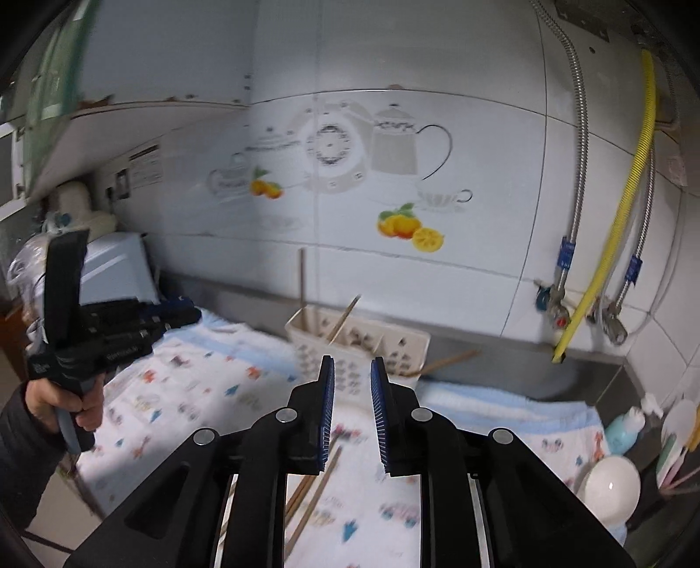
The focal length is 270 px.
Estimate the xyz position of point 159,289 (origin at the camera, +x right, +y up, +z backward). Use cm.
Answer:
(-53.4, 2.2, -62.7)

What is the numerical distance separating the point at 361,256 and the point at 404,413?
35.6 centimetres

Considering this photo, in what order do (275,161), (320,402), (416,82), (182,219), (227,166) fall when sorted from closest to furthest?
(320,402) → (416,82) → (275,161) → (227,166) → (182,219)

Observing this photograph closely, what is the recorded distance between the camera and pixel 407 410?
0.09m

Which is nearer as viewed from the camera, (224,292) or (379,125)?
(379,125)

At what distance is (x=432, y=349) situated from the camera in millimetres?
435

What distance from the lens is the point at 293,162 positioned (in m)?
0.38

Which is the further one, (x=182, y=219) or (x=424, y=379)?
(x=182, y=219)

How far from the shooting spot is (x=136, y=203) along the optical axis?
1.780ft

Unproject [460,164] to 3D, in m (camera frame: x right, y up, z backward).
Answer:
(0.150, 0.178, -0.308)

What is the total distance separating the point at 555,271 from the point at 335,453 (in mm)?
427

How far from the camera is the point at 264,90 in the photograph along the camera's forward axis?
1.072 ft

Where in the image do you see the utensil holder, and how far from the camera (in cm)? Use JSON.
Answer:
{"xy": [357, 339], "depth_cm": 41.0}

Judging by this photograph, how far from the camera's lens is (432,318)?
43.5 cm

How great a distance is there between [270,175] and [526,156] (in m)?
0.39

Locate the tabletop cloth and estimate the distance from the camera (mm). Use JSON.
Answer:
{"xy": [210, 385], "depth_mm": 439}

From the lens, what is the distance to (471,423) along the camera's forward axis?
14.93 inches

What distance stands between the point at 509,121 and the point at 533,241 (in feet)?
0.57

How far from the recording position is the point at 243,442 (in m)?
0.06
